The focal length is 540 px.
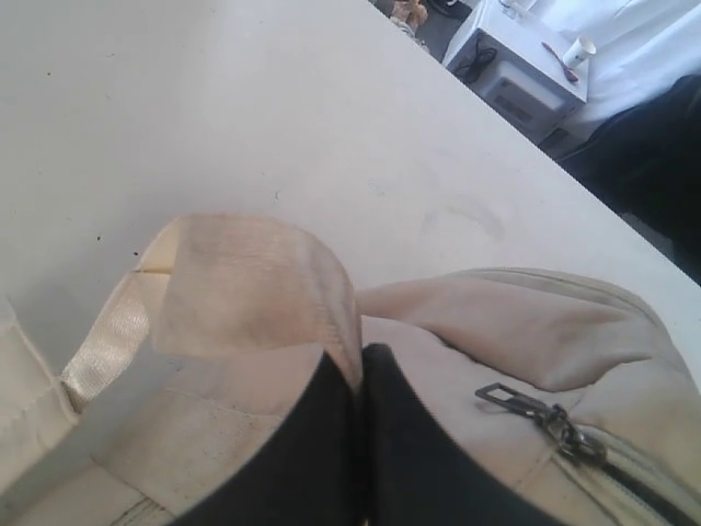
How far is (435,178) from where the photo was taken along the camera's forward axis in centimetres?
47.6

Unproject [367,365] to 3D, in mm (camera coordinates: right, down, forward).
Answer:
(4, 24, 103)

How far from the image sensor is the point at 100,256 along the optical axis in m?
0.316

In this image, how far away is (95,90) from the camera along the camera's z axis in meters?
0.370

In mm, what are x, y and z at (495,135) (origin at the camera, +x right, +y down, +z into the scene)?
(148, -104, 546)

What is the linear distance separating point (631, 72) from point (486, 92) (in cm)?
40.0

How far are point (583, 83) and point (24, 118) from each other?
4.975ft

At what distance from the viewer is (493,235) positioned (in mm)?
473

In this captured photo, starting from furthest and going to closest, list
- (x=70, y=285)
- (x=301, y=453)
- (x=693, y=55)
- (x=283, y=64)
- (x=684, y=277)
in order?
1. (x=693, y=55)
2. (x=684, y=277)
3. (x=283, y=64)
4. (x=70, y=285)
5. (x=301, y=453)

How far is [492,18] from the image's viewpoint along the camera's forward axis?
1.480 m

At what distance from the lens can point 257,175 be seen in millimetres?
393

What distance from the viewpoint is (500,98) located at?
1544 mm

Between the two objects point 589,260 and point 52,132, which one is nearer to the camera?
point 52,132

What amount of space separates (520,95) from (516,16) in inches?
9.00

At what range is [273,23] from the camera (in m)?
0.483

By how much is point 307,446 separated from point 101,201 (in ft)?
0.981

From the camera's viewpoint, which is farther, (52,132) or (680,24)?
(680,24)

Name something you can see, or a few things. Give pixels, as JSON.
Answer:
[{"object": "webbing strap", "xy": [246, 287]}]
